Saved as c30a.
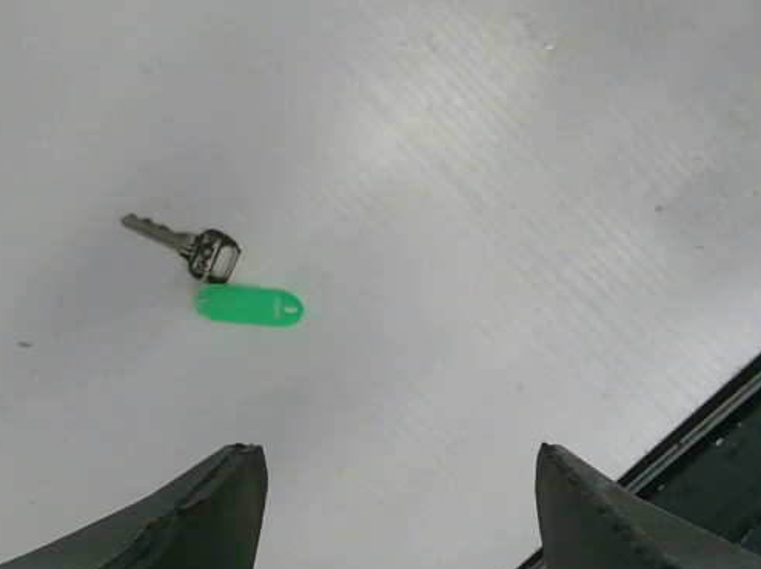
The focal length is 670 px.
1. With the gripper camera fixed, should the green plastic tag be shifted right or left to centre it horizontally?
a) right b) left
a
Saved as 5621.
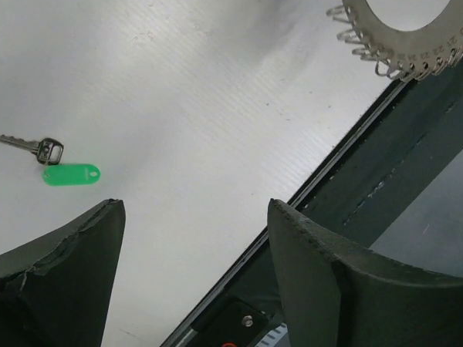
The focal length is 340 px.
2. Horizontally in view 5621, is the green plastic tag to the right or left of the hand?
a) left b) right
a
